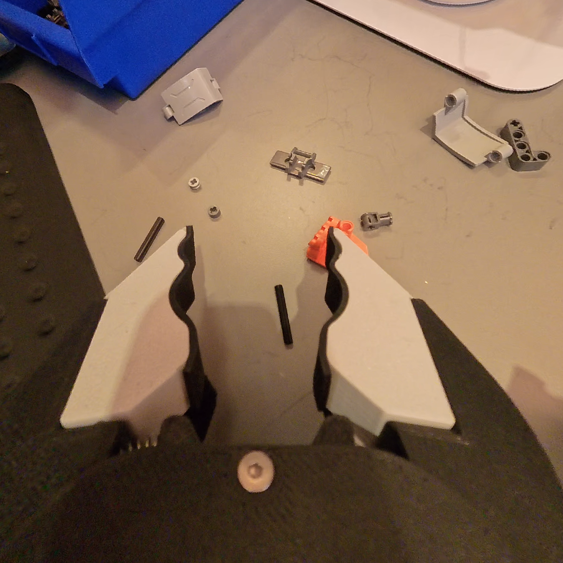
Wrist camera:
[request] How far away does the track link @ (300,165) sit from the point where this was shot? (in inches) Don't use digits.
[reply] eight inches
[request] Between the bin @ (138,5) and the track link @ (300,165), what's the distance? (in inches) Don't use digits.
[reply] six inches
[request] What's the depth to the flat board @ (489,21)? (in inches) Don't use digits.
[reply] eight inches
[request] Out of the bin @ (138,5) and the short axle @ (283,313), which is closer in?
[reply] the short axle
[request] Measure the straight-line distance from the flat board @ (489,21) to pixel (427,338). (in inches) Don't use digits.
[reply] ten inches
